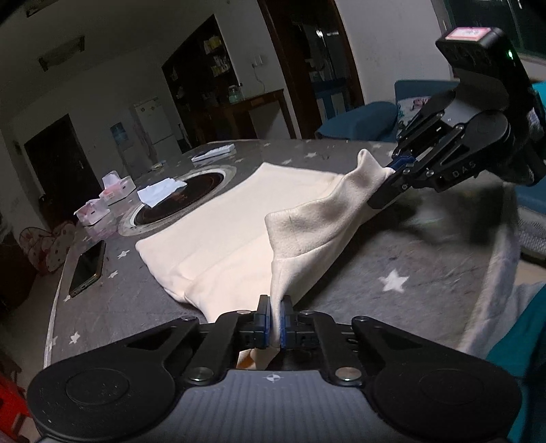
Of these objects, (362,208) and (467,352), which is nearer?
(467,352)

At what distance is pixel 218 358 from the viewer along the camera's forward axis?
0.067 m

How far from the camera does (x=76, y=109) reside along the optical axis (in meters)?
3.031

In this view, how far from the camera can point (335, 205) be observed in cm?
18.1

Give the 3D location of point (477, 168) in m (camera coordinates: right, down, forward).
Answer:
(0.147, -0.052, 0.135)

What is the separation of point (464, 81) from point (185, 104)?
4.970 meters

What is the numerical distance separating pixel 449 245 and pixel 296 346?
18.3cm

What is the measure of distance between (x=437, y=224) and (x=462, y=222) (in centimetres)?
3.1

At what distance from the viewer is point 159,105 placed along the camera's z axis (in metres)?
3.754

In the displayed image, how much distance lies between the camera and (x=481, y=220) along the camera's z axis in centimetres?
20.3

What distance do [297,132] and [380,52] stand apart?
4.439 feet

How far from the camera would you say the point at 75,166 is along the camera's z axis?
3.373 metres

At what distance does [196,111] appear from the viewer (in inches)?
157.47

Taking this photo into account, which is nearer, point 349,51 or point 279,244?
point 279,244

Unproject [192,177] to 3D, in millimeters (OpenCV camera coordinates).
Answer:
(-225, -172, 658)

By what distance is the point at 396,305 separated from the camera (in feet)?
0.558

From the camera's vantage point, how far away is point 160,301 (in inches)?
10.02

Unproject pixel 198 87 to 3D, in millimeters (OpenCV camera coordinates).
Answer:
(-1267, -2525, 3528)

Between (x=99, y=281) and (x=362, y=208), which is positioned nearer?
(x=362, y=208)

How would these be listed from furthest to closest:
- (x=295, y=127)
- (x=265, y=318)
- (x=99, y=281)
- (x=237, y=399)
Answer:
(x=295, y=127) > (x=99, y=281) > (x=265, y=318) > (x=237, y=399)

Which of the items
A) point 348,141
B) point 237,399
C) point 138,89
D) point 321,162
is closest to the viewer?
point 237,399

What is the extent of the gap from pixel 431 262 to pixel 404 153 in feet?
0.344

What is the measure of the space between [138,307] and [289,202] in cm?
23.3
